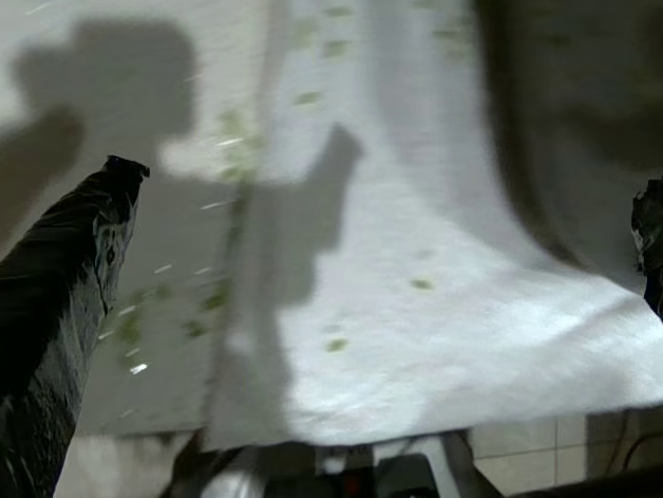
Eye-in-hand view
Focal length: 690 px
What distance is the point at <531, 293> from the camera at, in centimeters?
37.7
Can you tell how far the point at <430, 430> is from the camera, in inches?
14.1
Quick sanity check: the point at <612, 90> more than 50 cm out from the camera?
nope
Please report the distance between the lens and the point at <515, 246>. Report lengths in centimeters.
37.3
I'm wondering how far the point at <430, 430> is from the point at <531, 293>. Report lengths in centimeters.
9.2
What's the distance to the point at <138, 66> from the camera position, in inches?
12.0
